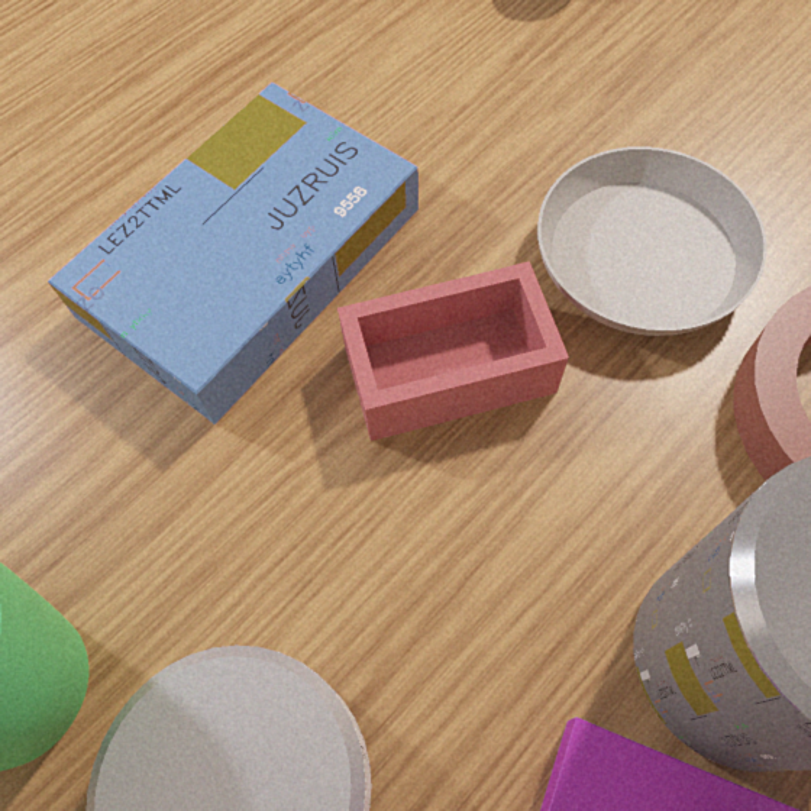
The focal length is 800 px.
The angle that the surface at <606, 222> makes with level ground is 0°.
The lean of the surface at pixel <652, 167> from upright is 27°.
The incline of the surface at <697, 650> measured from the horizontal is 90°.
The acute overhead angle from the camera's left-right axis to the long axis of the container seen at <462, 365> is 15°.
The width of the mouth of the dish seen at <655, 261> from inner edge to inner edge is 9.4 centimetres.
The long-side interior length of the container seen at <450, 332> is 6.7 centimetres.
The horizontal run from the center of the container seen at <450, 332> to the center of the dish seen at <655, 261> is 10.2 centimetres.
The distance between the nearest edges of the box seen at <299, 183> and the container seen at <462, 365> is 1.9 centimetres.
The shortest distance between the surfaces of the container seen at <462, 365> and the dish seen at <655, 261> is 1.0 centimetres.
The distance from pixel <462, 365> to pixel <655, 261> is 10.1 centimetres.
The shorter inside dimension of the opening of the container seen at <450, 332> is 3.3 centimetres.
